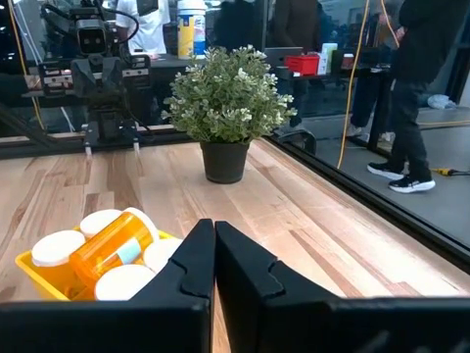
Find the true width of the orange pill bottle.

36 millimetres or so.

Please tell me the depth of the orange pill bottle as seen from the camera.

Roughly 261 millimetres from the viewpoint.

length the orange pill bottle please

I make the orange pill bottle about 77 millimetres.

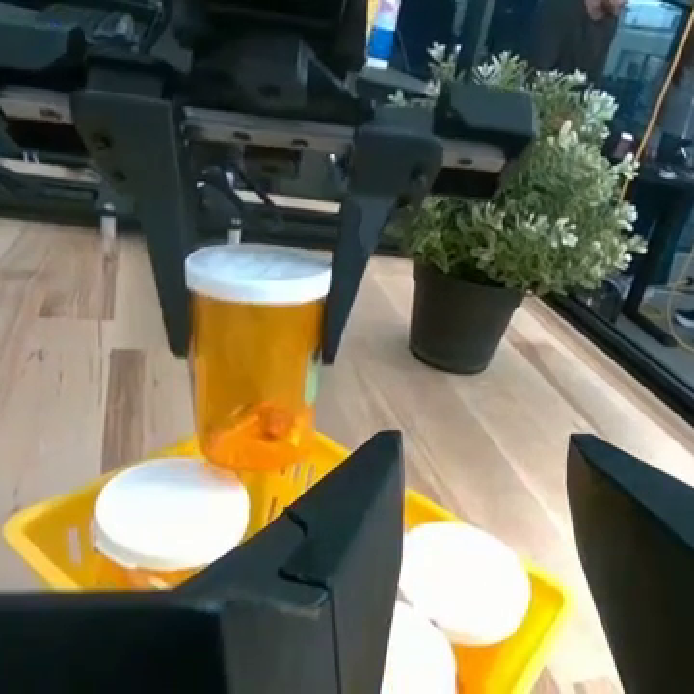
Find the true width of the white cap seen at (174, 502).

43 millimetres or so.

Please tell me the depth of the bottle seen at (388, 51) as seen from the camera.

Roughly 1146 millimetres from the viewpoint.

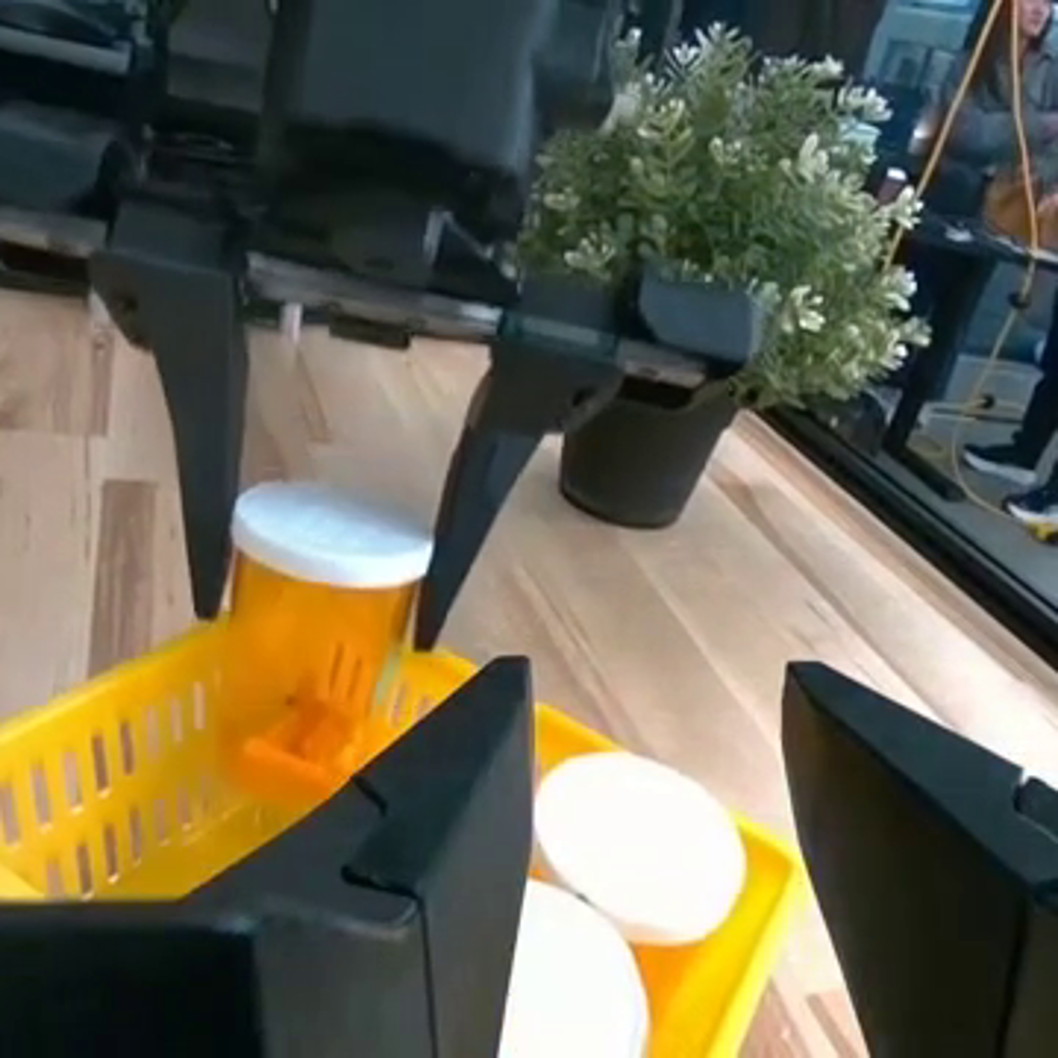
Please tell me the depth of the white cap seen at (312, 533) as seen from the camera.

Roughly 202 millimetres from the viewpoint.

